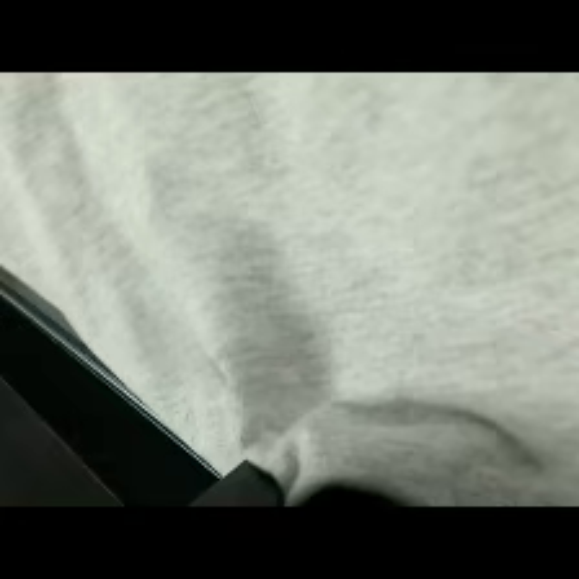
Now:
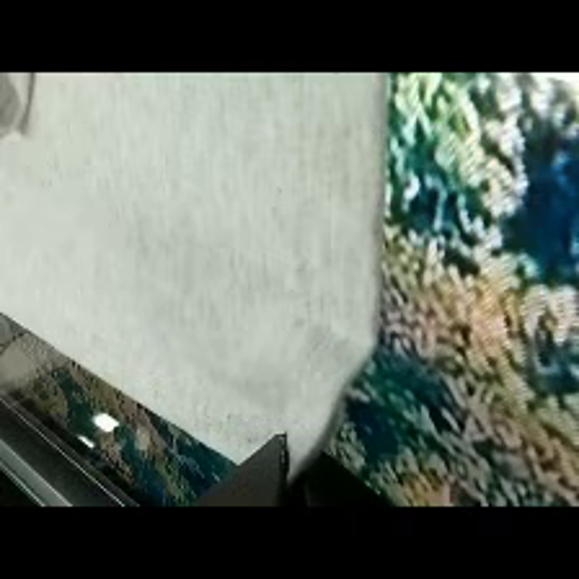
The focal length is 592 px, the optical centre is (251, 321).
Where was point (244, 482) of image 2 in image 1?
on the gripper
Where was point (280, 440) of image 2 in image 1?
on the gripper
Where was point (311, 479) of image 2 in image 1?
on the gripper
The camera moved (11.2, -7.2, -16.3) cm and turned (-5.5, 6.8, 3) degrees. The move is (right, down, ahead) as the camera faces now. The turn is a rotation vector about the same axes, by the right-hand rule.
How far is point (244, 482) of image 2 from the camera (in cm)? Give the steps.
In image 1: it moves with the camera, so can't triangulate
Depth by eye ≈ 14.9 cm
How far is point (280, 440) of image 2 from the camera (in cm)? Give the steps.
In image 1: it moves with the camera, so can't triangulate
Depth by eye ≈ 18.7 cm
